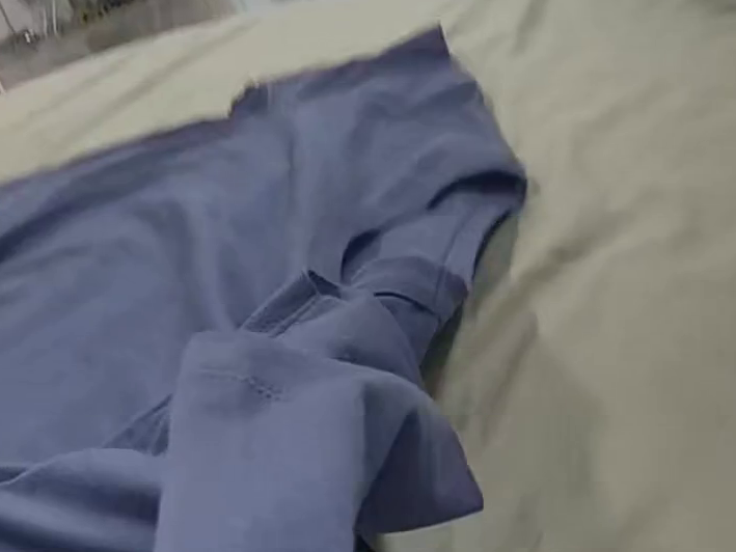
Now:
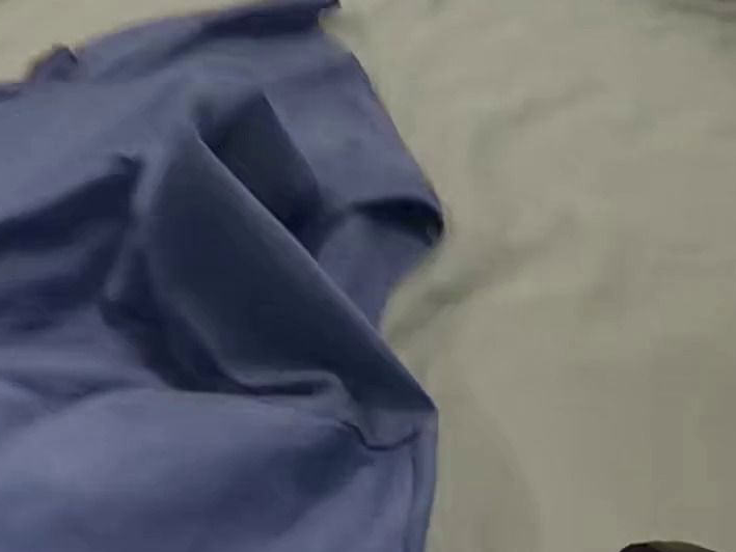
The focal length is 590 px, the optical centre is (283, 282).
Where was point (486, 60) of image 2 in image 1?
[571, 84]
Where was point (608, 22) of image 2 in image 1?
[668, 34]
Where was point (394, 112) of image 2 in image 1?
[506, 135]
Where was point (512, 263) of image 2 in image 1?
[614, 224]
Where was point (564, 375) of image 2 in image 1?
[664, 289]
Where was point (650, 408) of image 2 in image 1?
[731, 302]
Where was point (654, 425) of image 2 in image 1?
out of view
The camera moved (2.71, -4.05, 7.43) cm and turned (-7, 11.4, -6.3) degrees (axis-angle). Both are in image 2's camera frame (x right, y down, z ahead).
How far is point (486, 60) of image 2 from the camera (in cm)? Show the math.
In image 1: (571, 84)
Lens distortion: too large to triangulate
Estimated depth ≈ 35.0 cm
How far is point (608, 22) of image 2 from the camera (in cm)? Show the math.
In image 1: (668, 34)
Lens distortion: too large to triangulate
Estimated depth ≈ 40.8 cm
